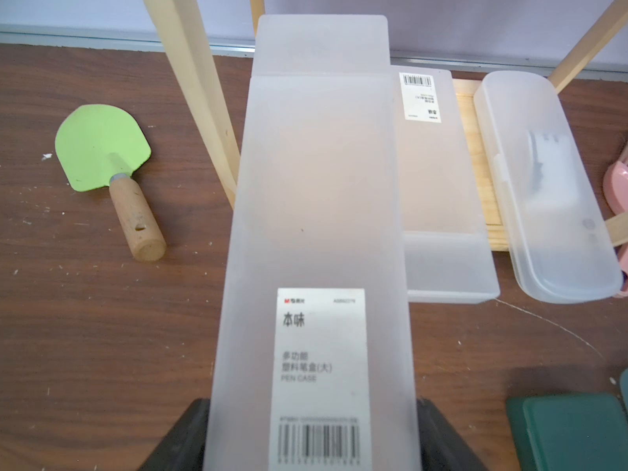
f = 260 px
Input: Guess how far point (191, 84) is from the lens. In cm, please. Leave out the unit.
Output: 10
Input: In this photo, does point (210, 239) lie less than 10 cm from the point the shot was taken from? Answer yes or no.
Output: no
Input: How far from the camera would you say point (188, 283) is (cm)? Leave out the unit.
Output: 22
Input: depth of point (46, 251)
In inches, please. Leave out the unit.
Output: 9
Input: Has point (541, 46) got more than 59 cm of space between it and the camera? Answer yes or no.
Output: no
